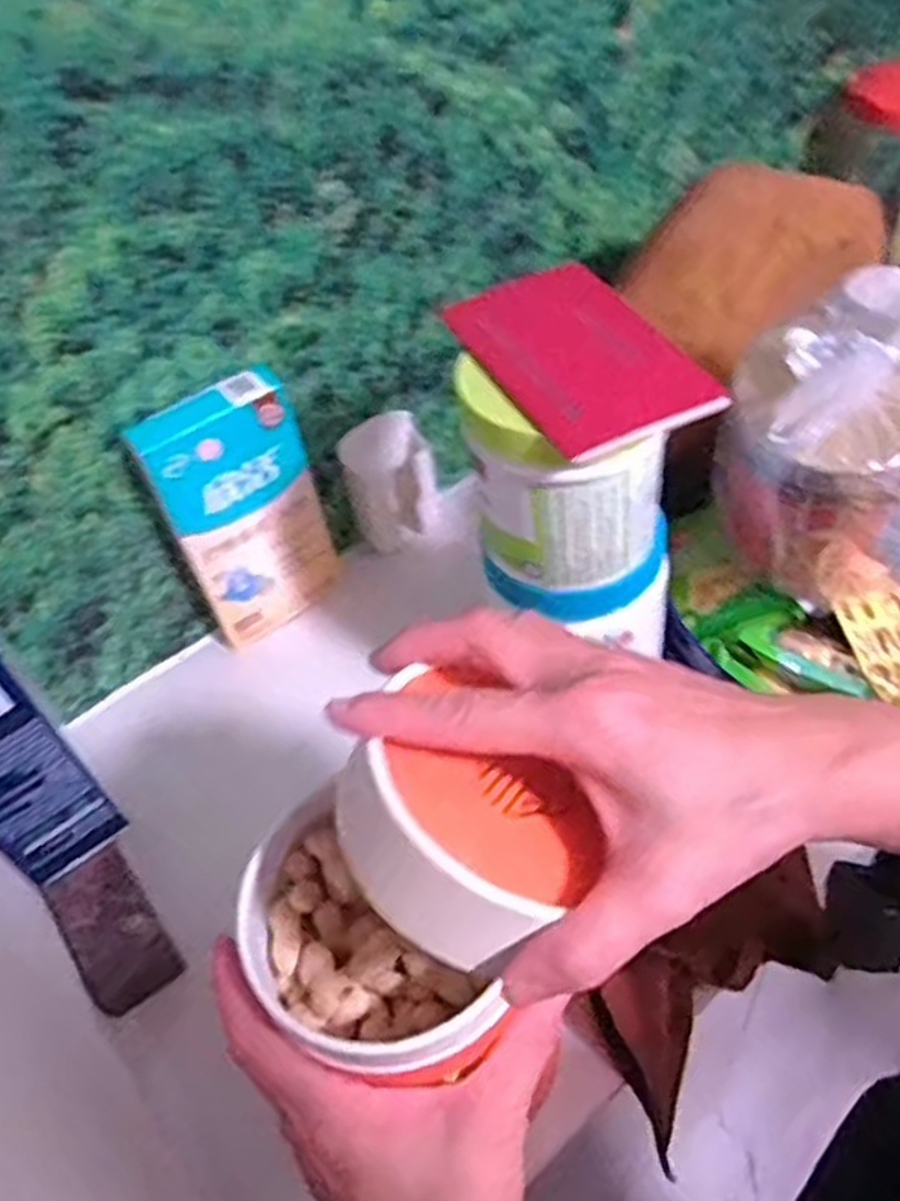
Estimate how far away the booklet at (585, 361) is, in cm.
42.9
